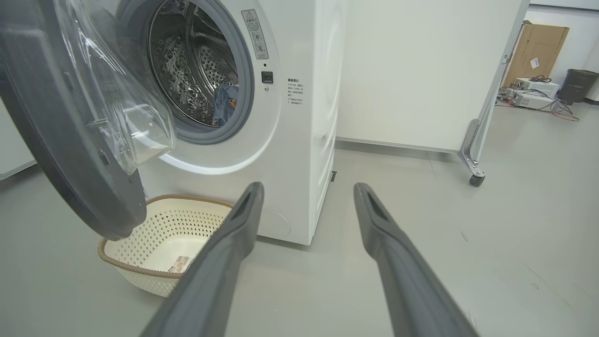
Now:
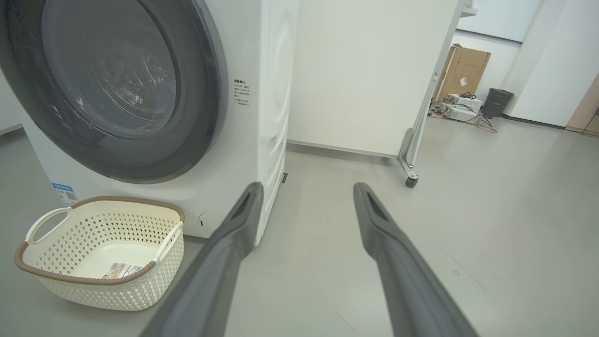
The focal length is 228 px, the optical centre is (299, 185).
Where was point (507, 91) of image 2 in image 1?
[592, 72]
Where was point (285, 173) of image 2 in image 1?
[334, 171]
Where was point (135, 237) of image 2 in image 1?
[196, 232]
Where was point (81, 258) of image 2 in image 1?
[151, 250]
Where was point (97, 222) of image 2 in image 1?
[165, 217]
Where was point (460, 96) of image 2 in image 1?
[531, 80]
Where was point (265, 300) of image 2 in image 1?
[316, 300]
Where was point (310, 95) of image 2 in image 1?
[359, 90]
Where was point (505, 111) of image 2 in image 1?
[589, 95]
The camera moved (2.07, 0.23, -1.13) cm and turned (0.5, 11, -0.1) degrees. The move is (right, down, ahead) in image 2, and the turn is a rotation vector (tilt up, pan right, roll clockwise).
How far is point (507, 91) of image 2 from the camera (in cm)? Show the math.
Same point in image 1: (592, 72)
Lens distortion: too large to triangulate
Depth by eye ≈ 253.0 cm
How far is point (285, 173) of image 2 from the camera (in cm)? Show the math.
Same point in image 1: (334, 171)
Lens distortion: small
Corrected for the turn = (334, 171) rotated by (-0.5, -11, 0.1) degrees = (290, 173)
Shift in x = 290 - 285 = 5 px, too small to triangulate
Depth by eye ≈ 107.6 cm
